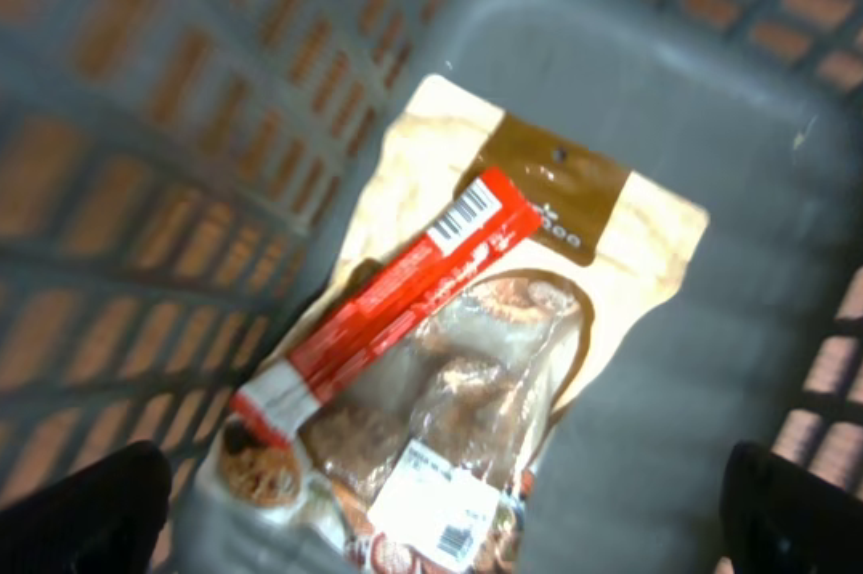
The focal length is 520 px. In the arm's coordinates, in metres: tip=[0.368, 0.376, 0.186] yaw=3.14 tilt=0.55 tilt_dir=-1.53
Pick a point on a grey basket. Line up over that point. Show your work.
Grey basket: pixel (151, 127)
Spot straight below the gripper: (442, 392)
Gap right in the picture ~ -0.069 m
Gap up in the picture ~ 0.075 m
Picture right, in the arm's axes = (cos(yaw), sin(yaw)) = (cos(3.14), sin(3.14)) = (-1.000, 0.002)
Picture up, in the arm's axes = (-sin(yaw), cos(yaw)) = (-0.002, -1.000)
Move = gap right * picture right + gap up * picture up = -0.069 * (-1.000, 0.002) + 0.075 * (-0.002, -1.000) = (0.069, -0.075) m
Target = tip + move = (0.368, 0.376) + (0.069, -0.075) = (0.437, 0.301) m
Distance to move = sqrt(0.069**2 + (-0.075)**2) = 0.102 m
Lined up to begin with (within 0.02 m)? 0.102 >= 0.02, so no
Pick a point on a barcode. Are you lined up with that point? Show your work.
Barcode: pixel (472, 210)
Spot straight below the gripper: (442, 392)
Gap right in the picture ~ 0.013 m
Gap up in the picture ~ 0.080 m
Picture right, in the arm's axes = (cos(yaw), sin(yaw)) = (cos(3.14), sin(3.14)) = (-1.000, 0.002)
Picture up, in the arm's axes = (-sin(yaw), cos(yaw)) = (-0.002, -1.000)
Move = gap right * picture right + gap up * picture up = 0.013 * (-1.000, 0.002) + 0.080 * (-0.002, -1.000) = (-0.013, -0.080) m
Target = tip + move = (0.368, 0.376) + (-0.013, -0.080) = (0.355, 0.296) m
Distance to move = sqrt((-0.013)**2 + (-0.080)**2) = 0.081 m
Lined up (within 0.02 m)? 0.081 >= 0.02, so no
